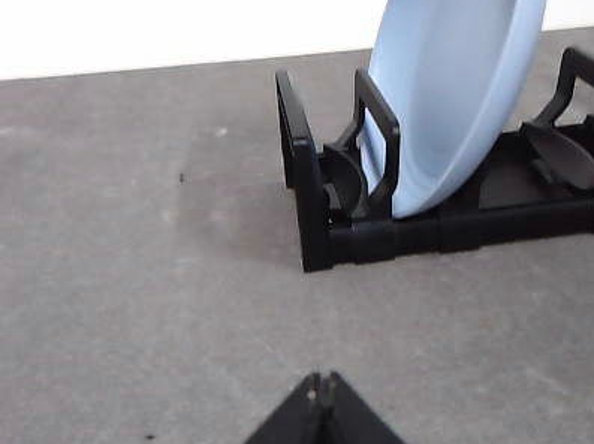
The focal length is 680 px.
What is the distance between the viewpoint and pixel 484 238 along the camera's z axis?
38.0cm

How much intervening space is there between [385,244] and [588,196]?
4.81 inches

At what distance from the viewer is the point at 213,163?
1.681 ft

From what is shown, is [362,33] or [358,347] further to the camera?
[362,33]

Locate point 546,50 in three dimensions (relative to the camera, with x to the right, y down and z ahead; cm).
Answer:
(25.0, -17.2, 68.4)

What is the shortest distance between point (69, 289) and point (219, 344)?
0.342 ft

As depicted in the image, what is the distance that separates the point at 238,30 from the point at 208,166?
0.280m

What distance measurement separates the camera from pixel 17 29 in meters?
0.719

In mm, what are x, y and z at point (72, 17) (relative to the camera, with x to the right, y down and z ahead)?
(-228, -208, 718)

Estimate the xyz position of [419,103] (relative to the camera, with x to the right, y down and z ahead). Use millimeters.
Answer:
(78, -75, 433)

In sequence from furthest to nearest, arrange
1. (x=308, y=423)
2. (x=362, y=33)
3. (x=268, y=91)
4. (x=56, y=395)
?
(x=362, y=33), (x=268, y=91), (x=56, y=395), (x=308, y=423)

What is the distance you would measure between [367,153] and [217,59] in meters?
0.354

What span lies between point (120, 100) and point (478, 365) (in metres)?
0.465

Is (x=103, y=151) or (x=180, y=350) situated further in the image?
(x=103, y=151)

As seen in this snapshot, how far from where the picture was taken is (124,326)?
34.6 cm

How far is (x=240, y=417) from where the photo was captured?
285mm

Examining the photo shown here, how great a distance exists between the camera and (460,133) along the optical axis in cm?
36.4

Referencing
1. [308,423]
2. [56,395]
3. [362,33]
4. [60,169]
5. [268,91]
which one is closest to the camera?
[308,423]

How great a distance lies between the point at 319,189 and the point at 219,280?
76 millimetres

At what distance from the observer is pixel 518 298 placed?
33.9 cm

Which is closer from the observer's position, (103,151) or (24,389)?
(24,389)

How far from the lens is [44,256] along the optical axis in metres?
0.412

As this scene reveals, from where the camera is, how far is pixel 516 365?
29.8cm
